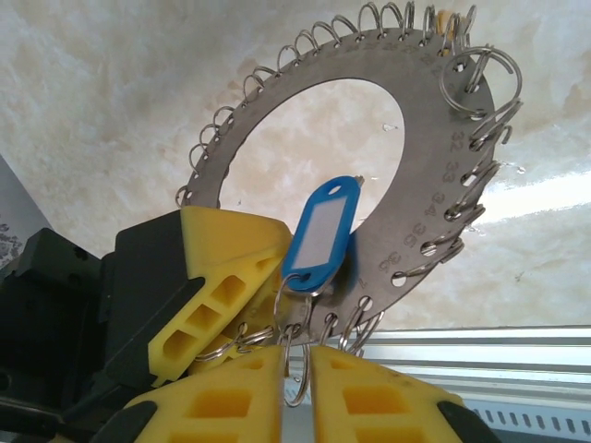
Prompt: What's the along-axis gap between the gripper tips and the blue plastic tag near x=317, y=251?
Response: Estimated 0.031 meters.

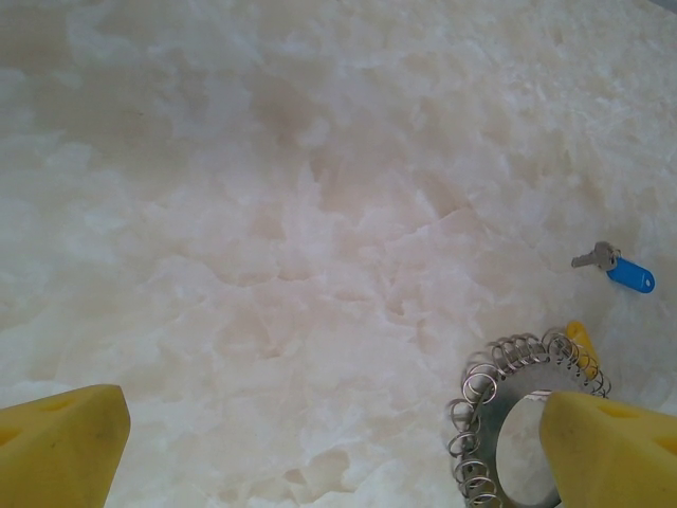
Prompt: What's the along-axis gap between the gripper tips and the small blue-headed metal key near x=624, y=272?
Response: Estimated 0.250 meters.

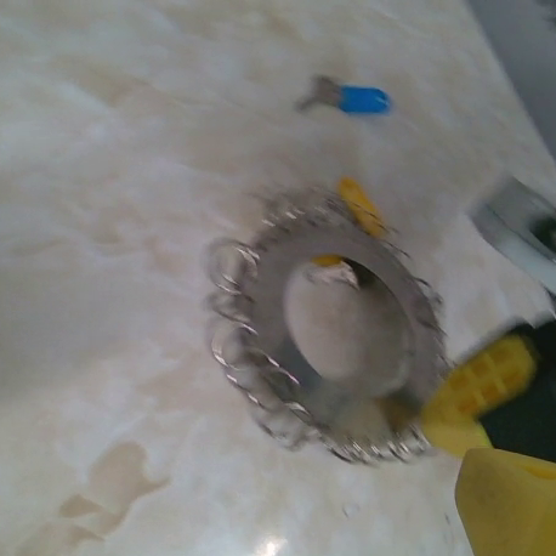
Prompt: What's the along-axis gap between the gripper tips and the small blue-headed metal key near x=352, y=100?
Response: Estimated 0.309 meters.

